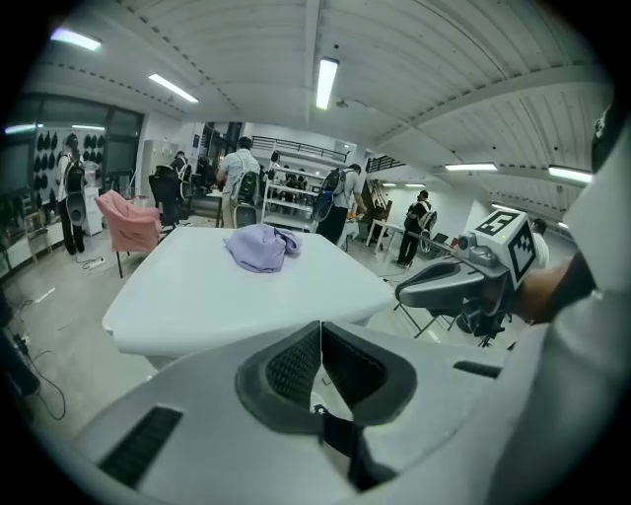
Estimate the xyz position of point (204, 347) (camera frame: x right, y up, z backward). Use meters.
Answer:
(-0.197, -0.172, -0.193)

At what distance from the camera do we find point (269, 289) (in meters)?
0.36

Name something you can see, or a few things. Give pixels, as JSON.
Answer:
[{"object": "pink chair", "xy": [134, 221]}]

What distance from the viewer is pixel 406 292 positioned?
0.16m

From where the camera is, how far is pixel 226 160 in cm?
133.2

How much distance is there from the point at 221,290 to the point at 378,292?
1.478 ft

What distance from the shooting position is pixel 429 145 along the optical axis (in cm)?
248.9

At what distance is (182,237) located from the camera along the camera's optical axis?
1.582 ft

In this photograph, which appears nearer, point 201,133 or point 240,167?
point 240,167

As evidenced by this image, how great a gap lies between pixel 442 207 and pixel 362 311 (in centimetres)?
615.1

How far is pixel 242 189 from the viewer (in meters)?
1.52

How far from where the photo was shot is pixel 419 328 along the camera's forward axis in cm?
124.6

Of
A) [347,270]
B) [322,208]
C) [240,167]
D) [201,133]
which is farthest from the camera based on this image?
[201,133]

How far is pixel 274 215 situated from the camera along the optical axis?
4001mm

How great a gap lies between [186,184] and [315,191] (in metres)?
3.10

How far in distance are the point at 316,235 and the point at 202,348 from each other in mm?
804

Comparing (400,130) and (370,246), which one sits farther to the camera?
(370,246)

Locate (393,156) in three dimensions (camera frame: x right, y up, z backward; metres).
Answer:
(2.118, 2.600, -3.500)
